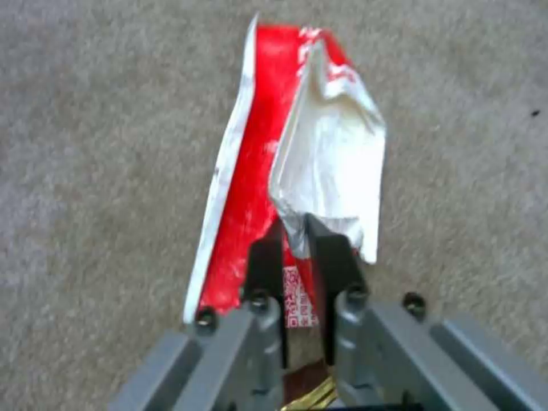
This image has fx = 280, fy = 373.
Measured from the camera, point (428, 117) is 21.4 centimeters away.
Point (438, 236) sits 17.7 centimeters from the camera.
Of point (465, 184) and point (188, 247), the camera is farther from point (465, 184).
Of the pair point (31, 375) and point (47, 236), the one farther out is point (47, 236).
